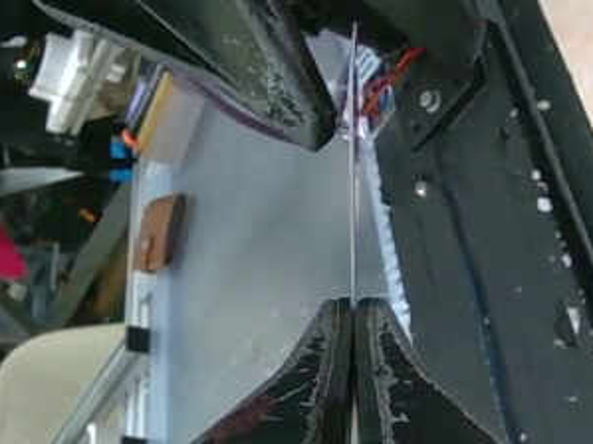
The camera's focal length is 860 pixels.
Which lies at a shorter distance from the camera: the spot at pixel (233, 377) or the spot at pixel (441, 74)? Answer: The spot at pixel (441, 74)
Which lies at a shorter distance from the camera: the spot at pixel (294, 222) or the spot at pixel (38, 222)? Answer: The spot at pixel (294, 222)
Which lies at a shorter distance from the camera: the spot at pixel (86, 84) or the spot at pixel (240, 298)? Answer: The spot at pixel (240, 298)
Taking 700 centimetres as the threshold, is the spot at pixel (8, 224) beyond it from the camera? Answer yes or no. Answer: No
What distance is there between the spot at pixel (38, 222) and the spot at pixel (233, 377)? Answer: 296.9 centimetres
